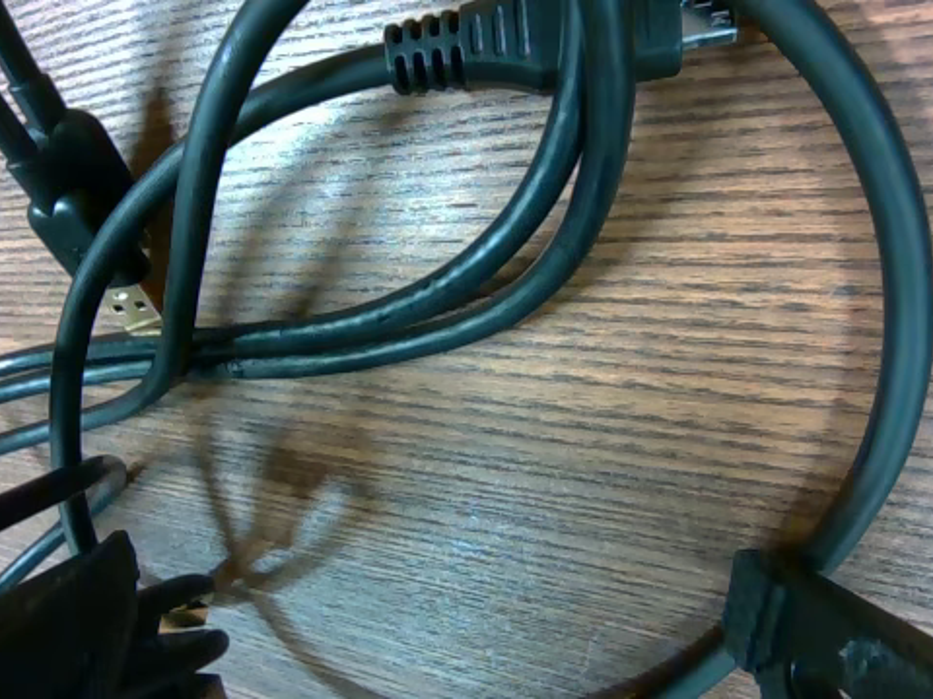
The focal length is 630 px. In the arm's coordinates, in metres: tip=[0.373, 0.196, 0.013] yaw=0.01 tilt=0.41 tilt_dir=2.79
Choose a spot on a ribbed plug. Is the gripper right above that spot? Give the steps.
Ribbed plug: pixel (469, 47)
Going straight down, the gripper lands at: (493, 500)
Error right in the image ≈ 0.000 m
Error up in the image ≈ 0.074 m
Image right, in the arm's axes = (cos(yaw), sin(yaw)) = (cos(0.01), sin(0.01)) = (1.000, 0.010)
Image up, in the arm's axes = (-sin(yaw), cos(yaw)) = (-0.010, 1.000)
Move = error right × image right + error up × image up = 0.000 × (1.000, 0.010) + 0.074 × (-0.010, 1.000) = (-0.001, 0.074) m
New position = tip + move = (0.373, 0.196) + (-0.001, 0.074) = (0.372, 0.270) m
Length of the move = √((-0.001)² + 0.074²) = 0.074 m
Lined up (within 0.02 m)? 0.074 ≥ 0.02, so no
